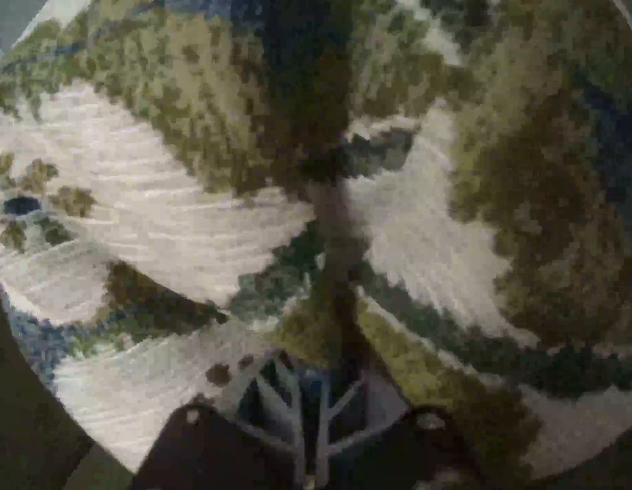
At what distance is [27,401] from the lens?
449 millimetres

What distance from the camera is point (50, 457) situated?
17.17 inches

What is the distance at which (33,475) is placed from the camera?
419mm

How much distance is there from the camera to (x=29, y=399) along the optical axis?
1.481 feet

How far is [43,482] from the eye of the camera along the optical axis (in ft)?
1.384

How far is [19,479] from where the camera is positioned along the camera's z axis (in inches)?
16.09
